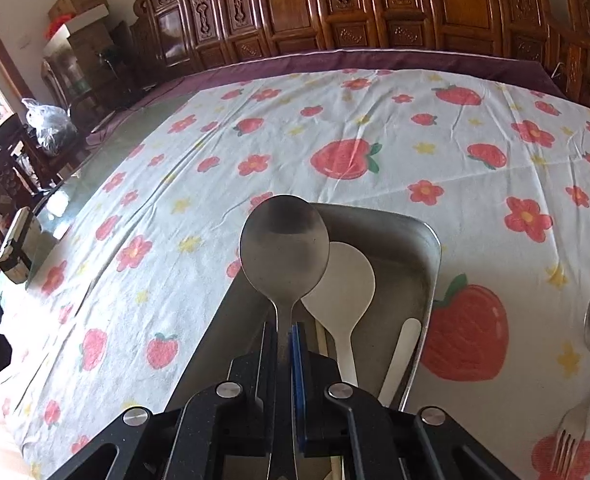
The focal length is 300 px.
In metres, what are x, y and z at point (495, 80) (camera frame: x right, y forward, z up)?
(0.573, 0.617, 0.465)

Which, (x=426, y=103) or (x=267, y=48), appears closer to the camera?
(x=426, y=103)

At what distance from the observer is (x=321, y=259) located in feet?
0.46

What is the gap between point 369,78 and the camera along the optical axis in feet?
1.56

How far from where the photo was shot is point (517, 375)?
145 mm

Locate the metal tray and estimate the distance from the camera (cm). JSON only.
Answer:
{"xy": [427, 242], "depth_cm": 18.3}

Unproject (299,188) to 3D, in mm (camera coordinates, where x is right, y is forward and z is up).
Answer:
(5, 316, 55)

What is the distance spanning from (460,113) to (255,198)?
12.09 inches

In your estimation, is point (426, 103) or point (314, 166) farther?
point (426, 103)

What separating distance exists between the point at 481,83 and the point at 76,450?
0.75 meters

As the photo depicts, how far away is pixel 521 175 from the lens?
25.2 centimetres

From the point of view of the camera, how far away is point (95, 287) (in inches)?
12.00

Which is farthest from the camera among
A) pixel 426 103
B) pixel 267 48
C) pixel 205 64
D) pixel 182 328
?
pixel 205 64

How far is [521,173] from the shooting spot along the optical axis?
25.3 cm

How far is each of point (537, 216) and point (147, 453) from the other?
32.5 cm

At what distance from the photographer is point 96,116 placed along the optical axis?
1287mm

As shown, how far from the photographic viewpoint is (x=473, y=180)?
0.866 ft

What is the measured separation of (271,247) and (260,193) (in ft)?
0.64
